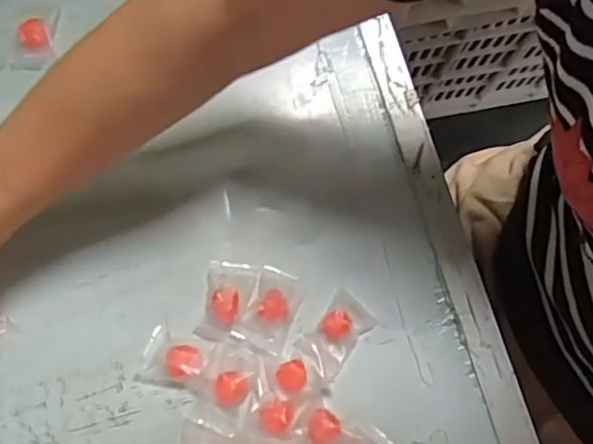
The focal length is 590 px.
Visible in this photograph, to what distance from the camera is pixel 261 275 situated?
399 millimetres

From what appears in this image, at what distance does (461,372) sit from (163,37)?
0.280 metres

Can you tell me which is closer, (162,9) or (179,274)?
(162,9)

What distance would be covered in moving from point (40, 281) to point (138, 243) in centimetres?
6.8

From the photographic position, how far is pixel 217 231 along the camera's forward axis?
40.8 cm

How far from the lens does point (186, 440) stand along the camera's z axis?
373 mm

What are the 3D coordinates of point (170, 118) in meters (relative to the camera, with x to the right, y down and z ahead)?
(-0.069, -0.056, 0.319)

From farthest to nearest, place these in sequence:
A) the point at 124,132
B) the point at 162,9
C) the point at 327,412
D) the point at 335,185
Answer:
the point at 335,185 > the point at 327,412 > the point at 124,132 > the point at 162,9

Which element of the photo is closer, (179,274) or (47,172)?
(47,172)

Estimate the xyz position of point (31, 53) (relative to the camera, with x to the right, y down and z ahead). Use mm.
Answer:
(-195, -124, 426)

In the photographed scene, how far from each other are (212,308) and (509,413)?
0.668ft

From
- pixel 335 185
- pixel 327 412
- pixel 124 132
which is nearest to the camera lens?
pixel 124 132

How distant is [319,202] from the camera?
41.9cm

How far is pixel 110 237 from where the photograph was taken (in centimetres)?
40.5

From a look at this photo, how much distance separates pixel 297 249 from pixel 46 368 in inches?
7.16

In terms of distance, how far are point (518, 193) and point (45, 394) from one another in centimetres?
39.2

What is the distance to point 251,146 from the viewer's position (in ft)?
1.401

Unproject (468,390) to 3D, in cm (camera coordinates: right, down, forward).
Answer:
(11.1, 11.0, 39.4)

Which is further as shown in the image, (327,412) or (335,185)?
(335,185)

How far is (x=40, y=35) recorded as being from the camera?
42.8cm

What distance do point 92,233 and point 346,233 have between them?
0.175 metres

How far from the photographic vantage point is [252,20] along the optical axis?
28.4 cm

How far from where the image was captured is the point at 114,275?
397mm
